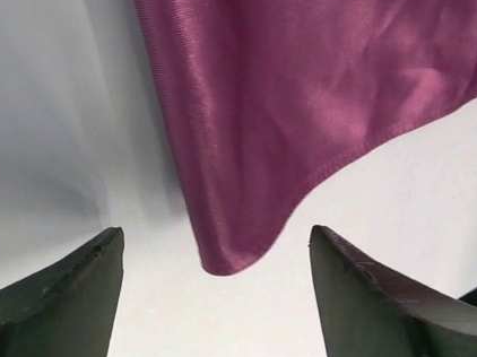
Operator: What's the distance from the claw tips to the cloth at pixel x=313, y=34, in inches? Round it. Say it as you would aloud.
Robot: three inches
